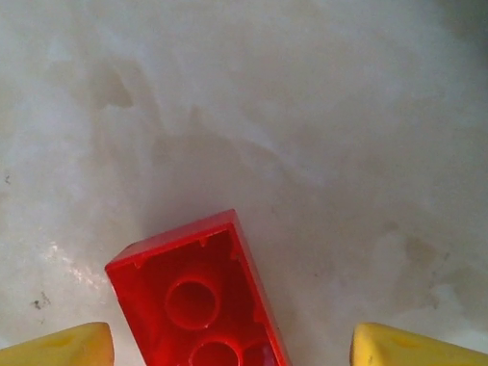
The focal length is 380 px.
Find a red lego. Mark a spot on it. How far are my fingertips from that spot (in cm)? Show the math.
Where the fingertips would meet: pixel (232, 341), depth ≈ 9.3 cm
Red lego: pixel (188, 288), depth ≈ 9.1 cm
Ahead = object depth - fingertip depth = 9.1 - 9.3 = -0.2 cm
Right of the fingertips ≈ -1.1 cm
Down from the fingertips ≈ -1.4 cm
Straight-line distance = √(ahead² + right² + down²) = √((-0.2)² + (-1.1)² + (-1.4)²) = 1.8 cm
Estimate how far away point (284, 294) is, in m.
0.110
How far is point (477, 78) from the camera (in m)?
0.098
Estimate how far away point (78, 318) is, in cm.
11.4
